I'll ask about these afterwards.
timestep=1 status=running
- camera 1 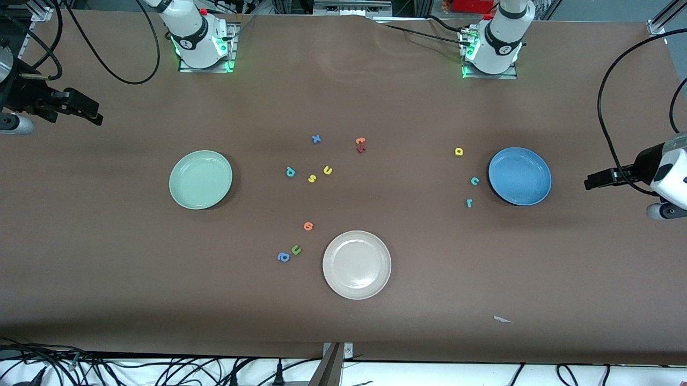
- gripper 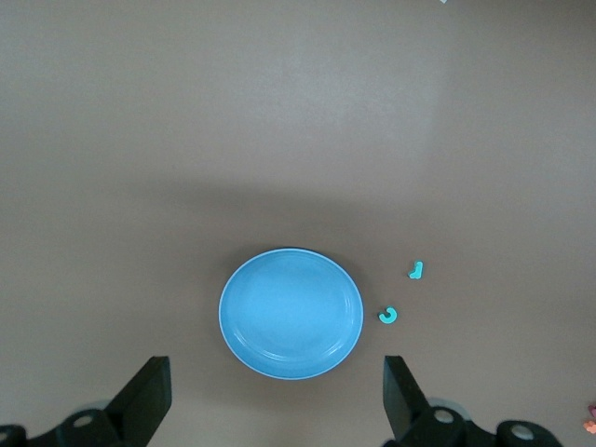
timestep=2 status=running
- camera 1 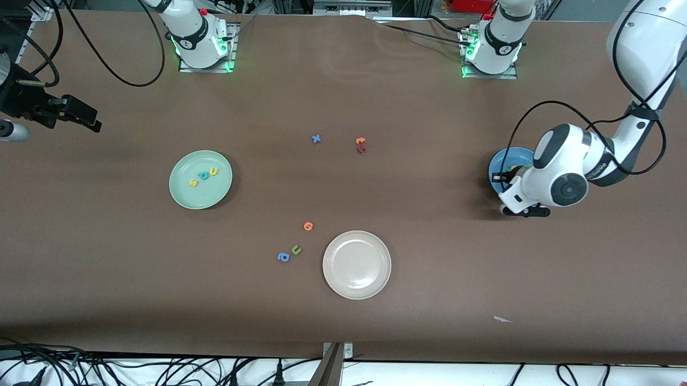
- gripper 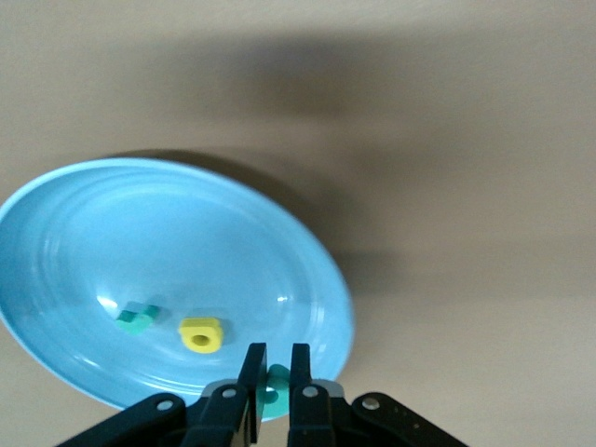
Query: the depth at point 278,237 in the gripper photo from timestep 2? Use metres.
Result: 0.185 metres
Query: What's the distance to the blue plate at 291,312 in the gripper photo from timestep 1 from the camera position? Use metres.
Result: 0.514 metres
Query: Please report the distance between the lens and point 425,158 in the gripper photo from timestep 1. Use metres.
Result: 0.466 metres
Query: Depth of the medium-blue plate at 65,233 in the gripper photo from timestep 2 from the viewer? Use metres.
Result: 0.194 metres
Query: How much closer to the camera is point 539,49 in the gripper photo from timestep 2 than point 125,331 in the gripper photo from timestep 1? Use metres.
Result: 0.385 metres
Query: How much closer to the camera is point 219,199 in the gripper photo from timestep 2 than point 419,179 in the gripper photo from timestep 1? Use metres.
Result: 0.294 metres
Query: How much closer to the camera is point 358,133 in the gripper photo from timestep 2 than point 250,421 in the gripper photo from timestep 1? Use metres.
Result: 0.400 metres
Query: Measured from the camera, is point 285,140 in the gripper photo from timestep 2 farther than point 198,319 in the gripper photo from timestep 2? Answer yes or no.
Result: No
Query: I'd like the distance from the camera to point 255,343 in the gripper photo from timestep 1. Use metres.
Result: 0.520 metres
